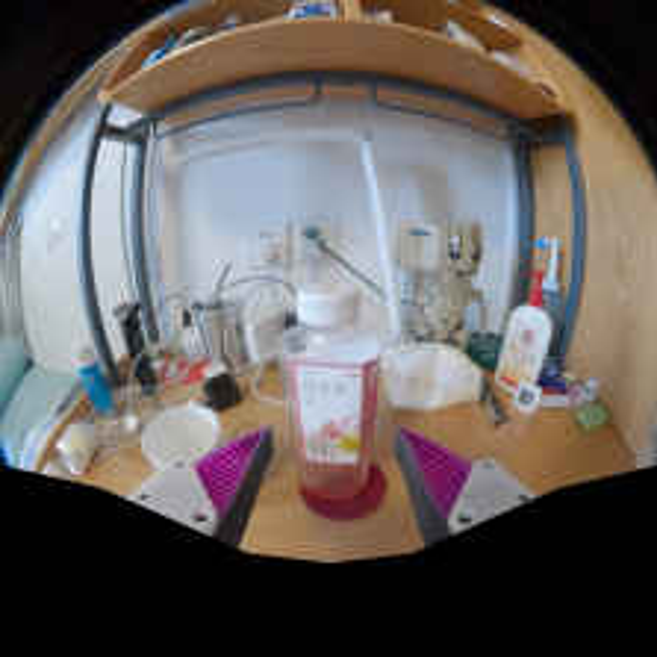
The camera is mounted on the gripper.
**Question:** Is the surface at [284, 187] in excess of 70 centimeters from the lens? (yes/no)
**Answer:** no

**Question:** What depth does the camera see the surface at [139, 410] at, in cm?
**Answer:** 32.9

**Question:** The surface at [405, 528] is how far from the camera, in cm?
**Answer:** 18.2

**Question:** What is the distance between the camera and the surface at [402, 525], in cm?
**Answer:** 18.6

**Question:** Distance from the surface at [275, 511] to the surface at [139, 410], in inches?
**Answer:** 11.6

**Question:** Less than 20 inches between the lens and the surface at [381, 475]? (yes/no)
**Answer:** yes

